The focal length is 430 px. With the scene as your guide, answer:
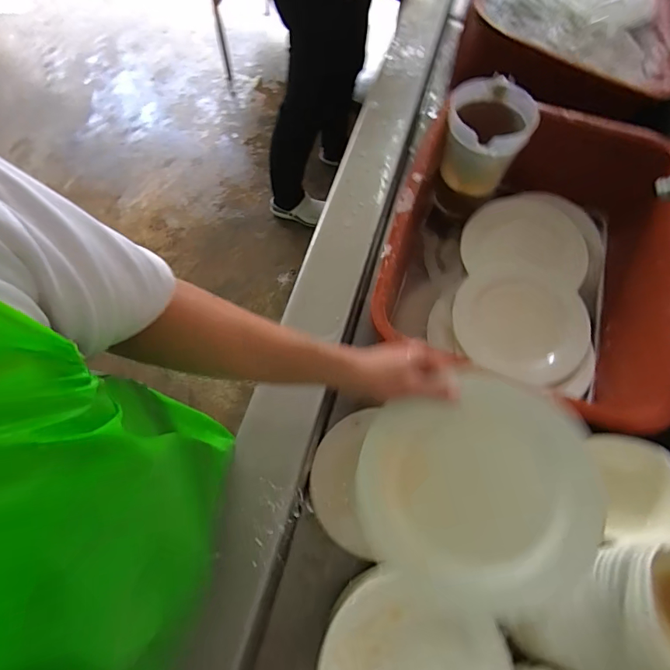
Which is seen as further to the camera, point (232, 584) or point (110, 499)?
point (232, 584)

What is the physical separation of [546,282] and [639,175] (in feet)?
0.822

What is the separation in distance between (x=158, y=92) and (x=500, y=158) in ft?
5.742

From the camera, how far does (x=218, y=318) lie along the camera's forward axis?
446 millimetres

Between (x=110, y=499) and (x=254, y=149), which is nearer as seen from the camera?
(x=110, y=499)

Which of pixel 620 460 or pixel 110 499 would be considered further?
pixel 620 460

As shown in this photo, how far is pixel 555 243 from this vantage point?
32.82 inches

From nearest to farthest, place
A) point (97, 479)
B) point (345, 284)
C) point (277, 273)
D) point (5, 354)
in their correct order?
point (5, 354) < point (97, 479) < point (345, 284) < point (277, 273)

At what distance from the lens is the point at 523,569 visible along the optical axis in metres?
0.423

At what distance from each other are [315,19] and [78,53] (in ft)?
4.932

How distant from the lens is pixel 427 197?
0.880 meters

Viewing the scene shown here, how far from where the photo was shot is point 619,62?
0.871 m

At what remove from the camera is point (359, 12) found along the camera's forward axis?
1.127 meters

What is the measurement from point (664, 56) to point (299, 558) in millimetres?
1171

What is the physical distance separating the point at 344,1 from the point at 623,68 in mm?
660

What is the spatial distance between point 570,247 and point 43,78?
7.323ft

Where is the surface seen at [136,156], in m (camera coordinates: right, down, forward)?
(-0.836, -0.751, 1.826)

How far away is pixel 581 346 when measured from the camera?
0.757 metres

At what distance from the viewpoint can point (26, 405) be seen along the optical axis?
0.587 feet

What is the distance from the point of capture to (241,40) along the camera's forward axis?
6.553 ft

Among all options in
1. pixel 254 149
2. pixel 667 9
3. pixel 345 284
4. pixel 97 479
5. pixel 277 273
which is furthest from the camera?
pixel 254 149

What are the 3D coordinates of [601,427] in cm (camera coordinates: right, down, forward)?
(35.4, 12.3, 57.6)

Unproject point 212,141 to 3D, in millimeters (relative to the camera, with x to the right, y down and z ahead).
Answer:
(-517, -816, 1833)
